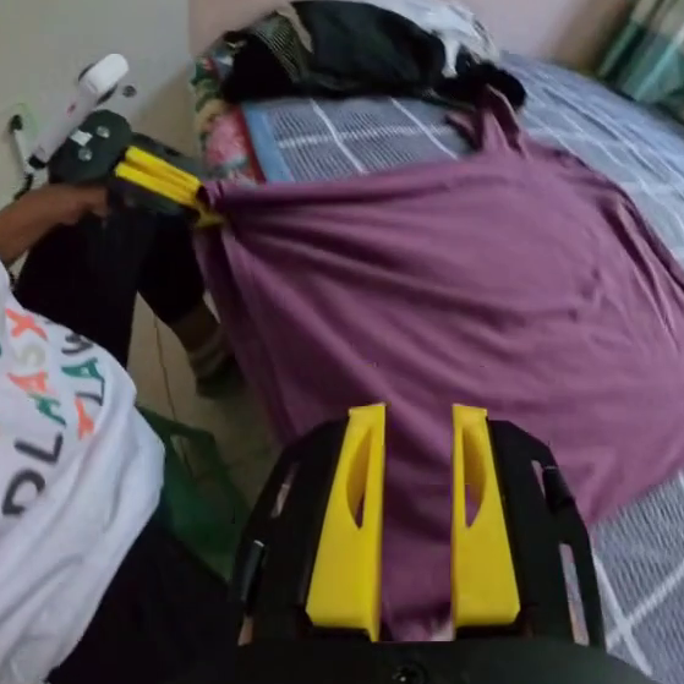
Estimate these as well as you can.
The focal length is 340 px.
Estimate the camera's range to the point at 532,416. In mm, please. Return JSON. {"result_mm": 280}
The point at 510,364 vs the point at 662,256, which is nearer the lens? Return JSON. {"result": "point at 510,364"}
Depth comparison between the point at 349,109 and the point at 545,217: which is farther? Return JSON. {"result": "point at 349,109"}
